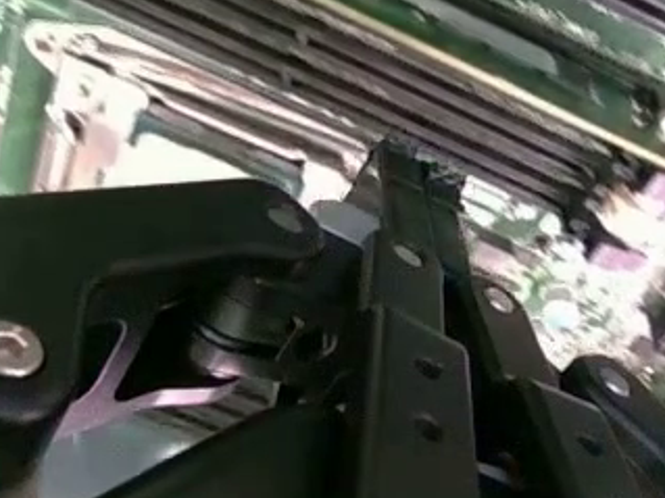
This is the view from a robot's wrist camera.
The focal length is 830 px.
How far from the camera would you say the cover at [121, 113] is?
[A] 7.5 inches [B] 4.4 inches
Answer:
[A]
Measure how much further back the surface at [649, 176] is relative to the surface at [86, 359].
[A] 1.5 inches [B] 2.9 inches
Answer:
[B]
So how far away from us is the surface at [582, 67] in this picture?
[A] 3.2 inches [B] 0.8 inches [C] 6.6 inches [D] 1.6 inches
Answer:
[C]
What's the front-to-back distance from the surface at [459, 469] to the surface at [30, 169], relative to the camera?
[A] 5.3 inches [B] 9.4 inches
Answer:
[A]
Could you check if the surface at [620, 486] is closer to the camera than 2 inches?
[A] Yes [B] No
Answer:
[B]
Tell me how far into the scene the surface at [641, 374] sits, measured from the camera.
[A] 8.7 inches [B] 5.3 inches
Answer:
[A]
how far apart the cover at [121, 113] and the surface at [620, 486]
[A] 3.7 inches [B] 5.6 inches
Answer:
[B]
